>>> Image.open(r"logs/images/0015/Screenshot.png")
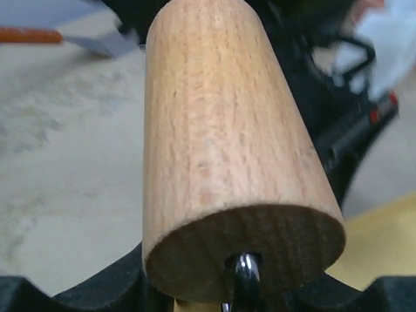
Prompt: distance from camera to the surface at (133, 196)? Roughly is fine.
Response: around 35 centimetres

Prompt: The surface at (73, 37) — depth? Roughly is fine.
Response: around 51 centimetres

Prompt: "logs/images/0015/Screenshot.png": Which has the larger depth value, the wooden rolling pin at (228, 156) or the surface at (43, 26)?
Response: the surface at (43, 26)

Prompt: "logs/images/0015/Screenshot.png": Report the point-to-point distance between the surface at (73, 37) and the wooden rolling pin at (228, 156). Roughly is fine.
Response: around 52 centimetres

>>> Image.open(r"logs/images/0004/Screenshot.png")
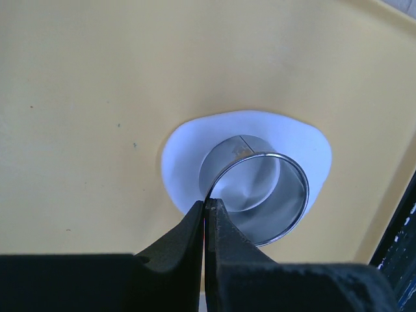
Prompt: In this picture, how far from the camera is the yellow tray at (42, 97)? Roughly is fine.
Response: around 15 centimetres

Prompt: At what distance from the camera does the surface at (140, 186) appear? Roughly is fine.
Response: around 18 centimetres

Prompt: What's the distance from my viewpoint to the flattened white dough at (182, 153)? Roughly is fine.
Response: around 17 centimetres

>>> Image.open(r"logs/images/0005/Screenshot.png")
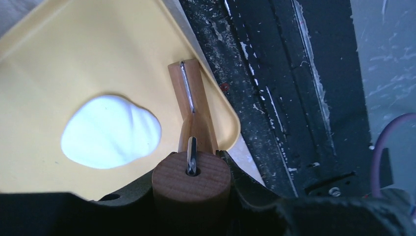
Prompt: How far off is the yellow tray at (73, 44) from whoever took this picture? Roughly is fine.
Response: around 21 centimetres

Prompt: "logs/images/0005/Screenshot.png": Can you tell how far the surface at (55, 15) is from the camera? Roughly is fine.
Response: around 20 centimetres

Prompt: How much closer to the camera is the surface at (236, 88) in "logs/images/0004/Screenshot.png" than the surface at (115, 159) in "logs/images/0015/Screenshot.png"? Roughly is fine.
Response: 22 centimetres

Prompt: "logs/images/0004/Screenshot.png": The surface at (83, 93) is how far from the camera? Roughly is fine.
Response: around 15 centimetres

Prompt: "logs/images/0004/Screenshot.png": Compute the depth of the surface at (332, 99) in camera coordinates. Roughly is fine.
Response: around 19 centimetres

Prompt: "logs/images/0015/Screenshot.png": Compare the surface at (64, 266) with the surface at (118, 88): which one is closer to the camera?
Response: the surface at (64, 266)

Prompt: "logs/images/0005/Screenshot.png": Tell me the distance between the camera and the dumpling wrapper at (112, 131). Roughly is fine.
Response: around 24 centimetres

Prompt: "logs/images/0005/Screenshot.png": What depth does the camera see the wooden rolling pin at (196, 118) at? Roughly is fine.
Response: around 19 centimetres

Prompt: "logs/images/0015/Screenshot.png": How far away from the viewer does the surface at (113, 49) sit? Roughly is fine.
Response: around 52 centimetres

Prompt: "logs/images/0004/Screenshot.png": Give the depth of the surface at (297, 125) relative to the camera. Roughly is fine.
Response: around 19 centimetres

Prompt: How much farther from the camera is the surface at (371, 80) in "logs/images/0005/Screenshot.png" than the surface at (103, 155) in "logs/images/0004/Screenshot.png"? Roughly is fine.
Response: 7 centimetres

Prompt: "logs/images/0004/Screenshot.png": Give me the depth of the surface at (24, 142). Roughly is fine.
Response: around 15 centimetres

